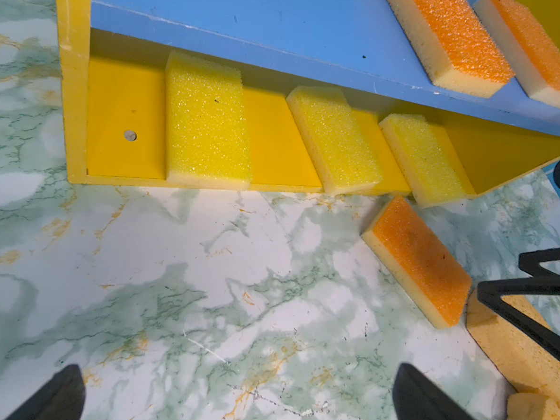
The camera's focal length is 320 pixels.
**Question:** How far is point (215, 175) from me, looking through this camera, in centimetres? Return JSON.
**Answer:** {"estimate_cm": 25.0}

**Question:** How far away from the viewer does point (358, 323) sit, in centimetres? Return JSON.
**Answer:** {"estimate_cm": 30.6}

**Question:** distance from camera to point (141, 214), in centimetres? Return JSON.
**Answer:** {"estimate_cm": 23.4}

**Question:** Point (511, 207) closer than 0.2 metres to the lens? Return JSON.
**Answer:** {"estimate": false}

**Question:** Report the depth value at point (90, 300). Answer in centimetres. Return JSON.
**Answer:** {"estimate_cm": 19.5}

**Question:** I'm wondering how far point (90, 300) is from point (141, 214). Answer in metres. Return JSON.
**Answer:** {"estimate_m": 0.068}

